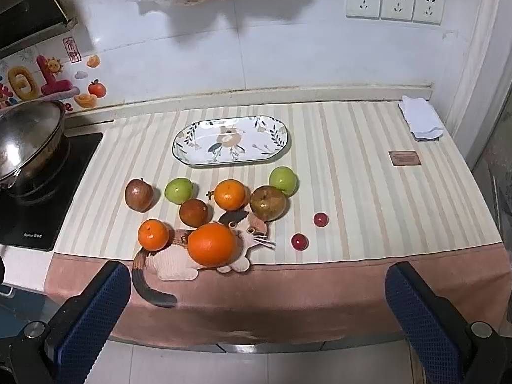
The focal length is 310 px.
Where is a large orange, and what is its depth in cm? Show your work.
Location: (211, 245)
Endpoints: (187, 244), (236, 244)
Apparent size = 236 - 187 = 49 px
Physical size ~ 8.4 cm
Depth = focal length * physical size / apparent size = 310 * 8.4 / 49 = 53.1 cm
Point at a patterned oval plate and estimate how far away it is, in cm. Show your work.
Location: (241, 139)
Endpoints: (172, 147), (287, 135)
Apparent size = sqrt((287 - 172)**2 + (147 - 135)**2) = 116 px
Physical size ~ 27.9 cm
Depth = focal length * physical size / apparent size = 310 * 27.9 / 116 = 74.6 cm
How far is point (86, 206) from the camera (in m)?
0.656
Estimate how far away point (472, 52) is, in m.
0.581
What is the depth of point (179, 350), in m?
1.110
